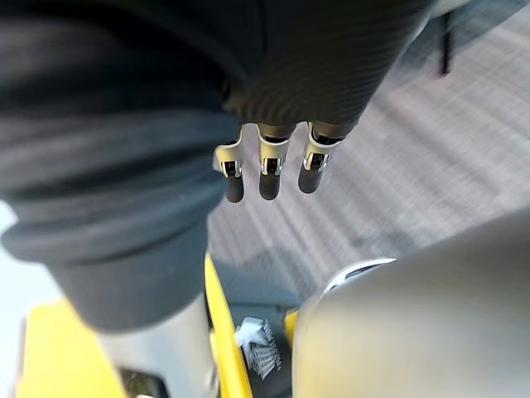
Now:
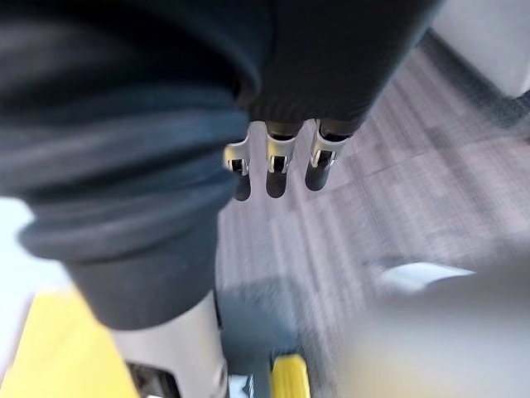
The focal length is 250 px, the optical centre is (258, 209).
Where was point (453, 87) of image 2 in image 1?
hidden
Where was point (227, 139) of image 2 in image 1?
on the gripper
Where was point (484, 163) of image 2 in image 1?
[410, 106]
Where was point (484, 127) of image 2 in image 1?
[400, 78]
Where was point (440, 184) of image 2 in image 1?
[381, 135]
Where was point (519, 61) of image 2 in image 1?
hidden
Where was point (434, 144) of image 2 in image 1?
hidden
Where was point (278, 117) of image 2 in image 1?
on the gripper
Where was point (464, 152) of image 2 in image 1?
[391, 103]
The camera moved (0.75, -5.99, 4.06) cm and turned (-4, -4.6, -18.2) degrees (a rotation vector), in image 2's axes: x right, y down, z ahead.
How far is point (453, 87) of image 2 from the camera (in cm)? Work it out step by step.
In image 1: hidden, so can't triangulate
Depth by eye ≈ 61.2 cm
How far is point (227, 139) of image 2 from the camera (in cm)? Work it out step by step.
In image 1: it moves with the camera, so can't triangulate
Depth by eye ≈ 6.2 cm
